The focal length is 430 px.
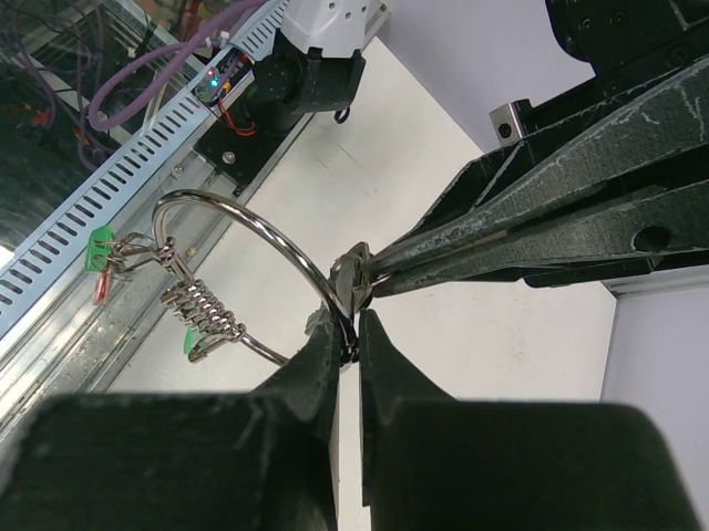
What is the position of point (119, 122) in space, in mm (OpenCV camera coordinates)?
(-230, -142, 414)

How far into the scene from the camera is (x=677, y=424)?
687 mm

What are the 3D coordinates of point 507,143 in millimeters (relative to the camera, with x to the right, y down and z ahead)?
(62, -51, 176)

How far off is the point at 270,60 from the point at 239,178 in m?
0.13

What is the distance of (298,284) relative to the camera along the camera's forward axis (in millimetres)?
496

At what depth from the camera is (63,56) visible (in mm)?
410

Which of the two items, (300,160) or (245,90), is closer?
(245,90)

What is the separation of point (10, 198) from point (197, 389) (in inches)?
9.20

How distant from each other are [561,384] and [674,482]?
2.594 feet

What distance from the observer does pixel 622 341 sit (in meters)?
0.84

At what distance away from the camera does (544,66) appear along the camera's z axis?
2.093 feet

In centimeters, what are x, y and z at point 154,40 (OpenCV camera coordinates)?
(-21.8, -24.7, 46.1)

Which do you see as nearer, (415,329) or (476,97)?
(415,329)

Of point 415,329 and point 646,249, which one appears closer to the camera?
point 646,249

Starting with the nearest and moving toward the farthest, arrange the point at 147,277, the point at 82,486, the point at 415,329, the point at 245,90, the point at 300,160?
the point at 82,486
the point at 147,277
the point at 245,90
the point at 300,160
the point at 415,329

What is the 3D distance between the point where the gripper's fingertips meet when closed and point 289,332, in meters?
0.34

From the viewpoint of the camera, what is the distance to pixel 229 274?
1.491 ft

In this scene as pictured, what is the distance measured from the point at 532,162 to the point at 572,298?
73.7cm

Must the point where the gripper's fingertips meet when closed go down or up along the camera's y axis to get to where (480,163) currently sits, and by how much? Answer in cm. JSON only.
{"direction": "up", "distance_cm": 6.1}

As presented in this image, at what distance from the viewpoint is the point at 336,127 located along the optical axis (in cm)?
57.2

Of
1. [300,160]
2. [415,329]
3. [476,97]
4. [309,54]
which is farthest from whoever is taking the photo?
[476,97]

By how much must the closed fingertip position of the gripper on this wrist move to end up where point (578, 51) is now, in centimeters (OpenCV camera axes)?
(10.5, -11.9, 5.0)

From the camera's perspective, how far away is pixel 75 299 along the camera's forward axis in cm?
37.8

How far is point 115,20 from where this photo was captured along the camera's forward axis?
444 millimetres

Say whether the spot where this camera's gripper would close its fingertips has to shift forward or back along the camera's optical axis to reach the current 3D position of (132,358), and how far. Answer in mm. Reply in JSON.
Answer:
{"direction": "forward", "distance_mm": 242}

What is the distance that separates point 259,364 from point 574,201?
0.39m

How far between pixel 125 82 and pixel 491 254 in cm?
44.5
